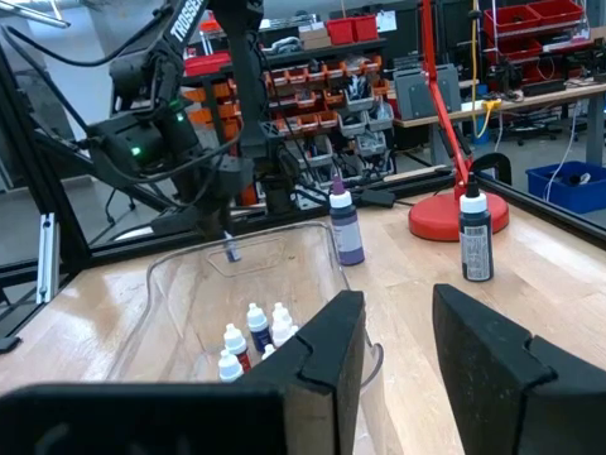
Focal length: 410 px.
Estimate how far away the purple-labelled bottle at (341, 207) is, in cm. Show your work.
Physical size ≈ 12.1 cm
Opposite edges: (336, 174), (352, 264)
Size in pixels = √((352 - 336)² + (264 - 174)²) = 91 px
Distance = focal length × physical size / size in pixels = 410 × 12.1 / 91 = 54.5 cm
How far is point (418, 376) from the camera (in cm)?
33.9
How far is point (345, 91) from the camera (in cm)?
209.1
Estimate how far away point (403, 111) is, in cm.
224.0
